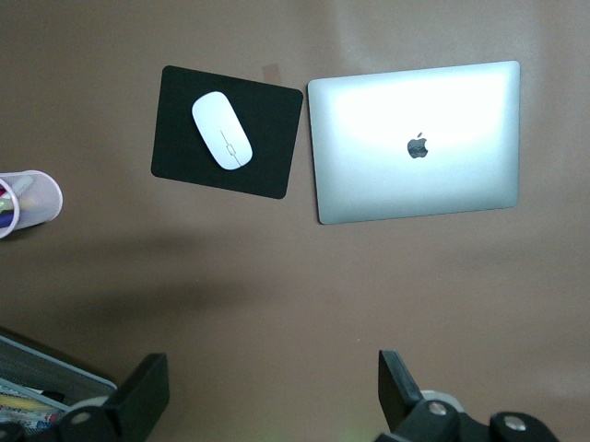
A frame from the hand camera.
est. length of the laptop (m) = 0.30
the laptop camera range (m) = 0.52
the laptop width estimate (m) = 0.21
